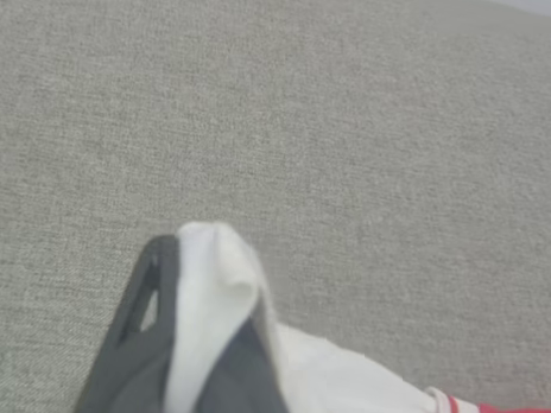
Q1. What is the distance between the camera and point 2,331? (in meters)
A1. 0.177 m

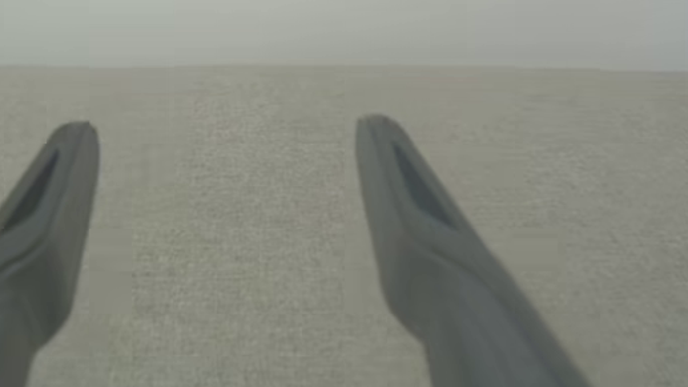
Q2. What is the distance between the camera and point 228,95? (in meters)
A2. 0.424 m

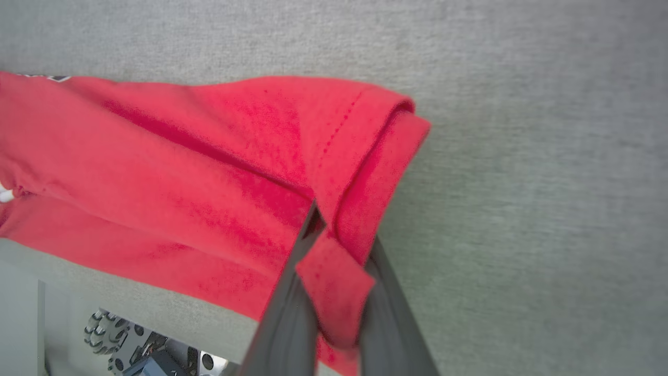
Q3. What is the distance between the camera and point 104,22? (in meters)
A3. 0.166 m

